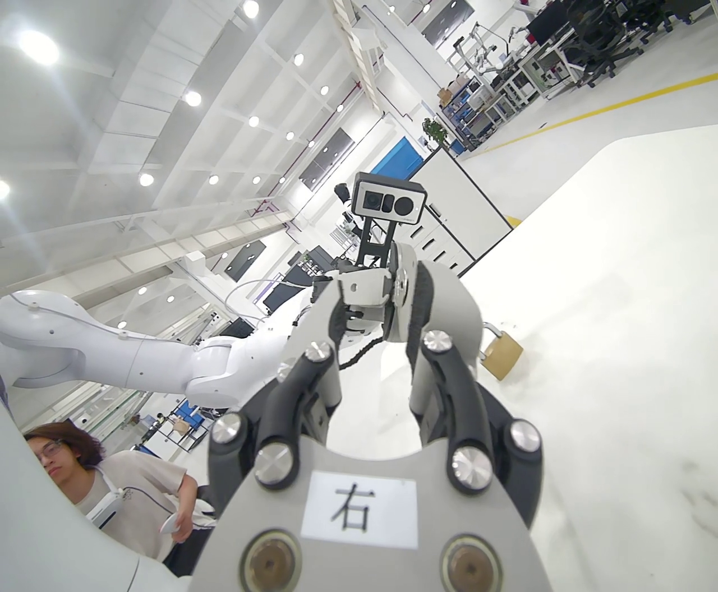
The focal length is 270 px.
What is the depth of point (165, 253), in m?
4.167
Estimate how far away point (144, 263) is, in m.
3.848
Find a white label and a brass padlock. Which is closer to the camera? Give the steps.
White label: pixel (348, 508), depth ≈ 5.2 cm
Brass padlock: pixel (502, 354), depth ≈ 28.7 cm
Comparison: 5.2 < 28.7
Answer: white label
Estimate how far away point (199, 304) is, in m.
5.095
